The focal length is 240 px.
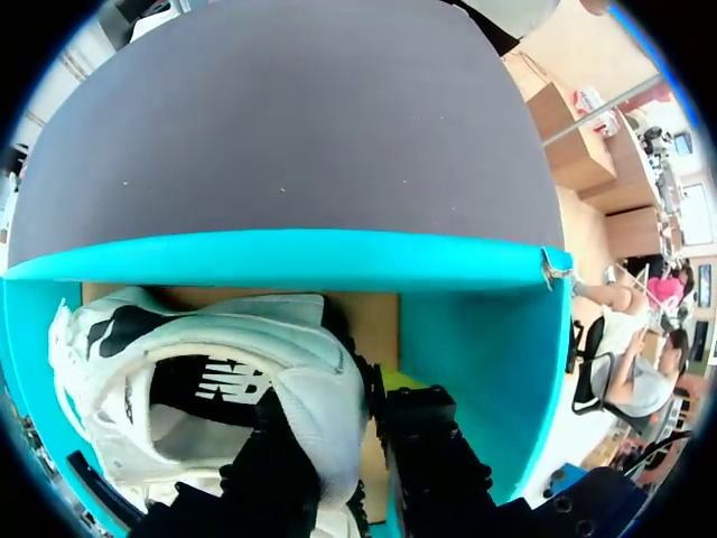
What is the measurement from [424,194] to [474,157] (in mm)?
81

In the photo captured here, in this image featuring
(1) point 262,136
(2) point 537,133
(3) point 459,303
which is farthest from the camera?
(2) point 537,133

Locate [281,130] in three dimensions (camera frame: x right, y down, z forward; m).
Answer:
(-0.066, -0.127, 0.174)

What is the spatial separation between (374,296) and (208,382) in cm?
12.7

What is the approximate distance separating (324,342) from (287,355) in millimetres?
19

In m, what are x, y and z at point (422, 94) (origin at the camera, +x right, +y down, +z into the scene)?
(0.072, -0.195, 0.195)

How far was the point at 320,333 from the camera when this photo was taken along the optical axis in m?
0.095

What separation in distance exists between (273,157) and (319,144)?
0.133 ft

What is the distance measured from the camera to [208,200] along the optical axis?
0.164m

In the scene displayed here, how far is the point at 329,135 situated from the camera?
0.180 metres

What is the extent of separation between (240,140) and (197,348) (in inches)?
7.16

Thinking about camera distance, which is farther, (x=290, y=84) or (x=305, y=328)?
(x=290, y=84)

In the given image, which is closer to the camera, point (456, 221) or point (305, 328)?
point (305, 328)

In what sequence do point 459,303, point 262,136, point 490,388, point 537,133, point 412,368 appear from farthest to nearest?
point 537,133 → point 262,136 → point 412,368 → point 459,303 → point 490,388

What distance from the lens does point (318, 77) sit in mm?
181

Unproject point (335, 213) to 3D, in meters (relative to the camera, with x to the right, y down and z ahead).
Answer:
(-0.016, -0.047, 0.177)

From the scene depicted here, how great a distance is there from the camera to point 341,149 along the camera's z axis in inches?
7.10

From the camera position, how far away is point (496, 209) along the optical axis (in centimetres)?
19.8

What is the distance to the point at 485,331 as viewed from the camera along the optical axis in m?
0.072

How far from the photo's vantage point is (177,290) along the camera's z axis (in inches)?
5.85

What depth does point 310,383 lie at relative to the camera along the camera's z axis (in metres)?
0.071

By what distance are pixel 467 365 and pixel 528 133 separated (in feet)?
1.066
